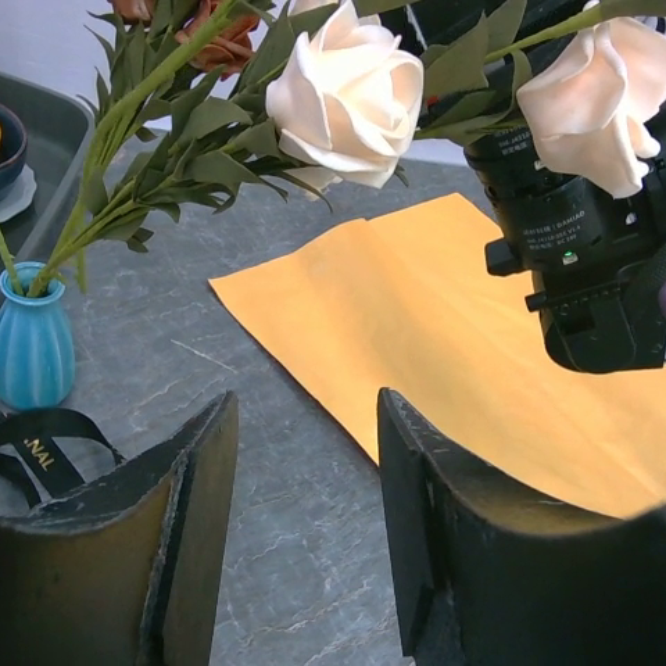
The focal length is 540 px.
Operator: How far must the jaws travel forward to reach the level of the vase, in cm?
Robot: 15.0 centimeters
Operator: How far laterally do the gripper fingers have to travel to be aligned with the vase, in cm?
Robot: left 18.8 centimeters
Operator: how much left or right till im lined up with the bloom at (343, 100)
[cm]
Robot: right 0.9 centimeters
Operator: How far forward along the gripper's axis does the bloom at (343, 100) sit relative to the gripper's fingertips, in cm?
Robot: 4.9 centimeters
